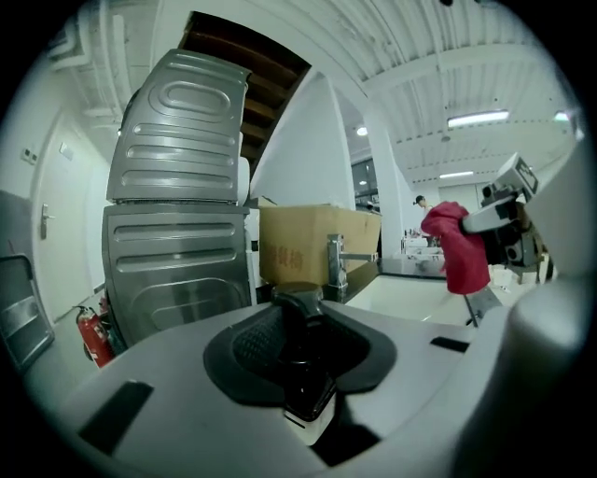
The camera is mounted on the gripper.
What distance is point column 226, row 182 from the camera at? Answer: It's about 48.7 centimeters away.
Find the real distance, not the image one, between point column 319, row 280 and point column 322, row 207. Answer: Roughly 27.6 centimeters.
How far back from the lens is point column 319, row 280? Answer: About 51.6 centimeters.
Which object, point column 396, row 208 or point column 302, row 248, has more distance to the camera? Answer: It would be point column 396, row 208.
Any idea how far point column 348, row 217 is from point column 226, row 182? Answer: I'd say 48.8 centimeters.
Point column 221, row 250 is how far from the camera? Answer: Point column 221, row 250 sits about 47.4 centimeters away.
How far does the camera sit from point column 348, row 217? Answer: 52.0 centimeters, roughly.
